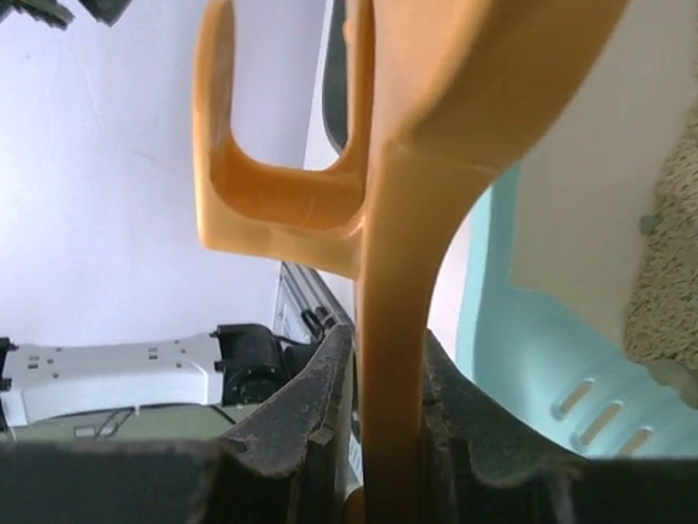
Of the litter box at x=542, y=331 and the orange handle at x=393, y=359, the one farther from the camera is the litter box.
Between the orange handle at x=393, y=359 and the litter box at x=542, y=331, the distance is 14.4 centimeters.
From the lens, pixel x=670, y=416 is about 16.8 centimeters away.
The estimated distance from pixel x=632, y=324 to pixel x=339, y=335 is 19.5 centimeters.
Straight-line distance, pixel x=666, y=225 to pixel x=670, y=416: 11.2 centimeters.
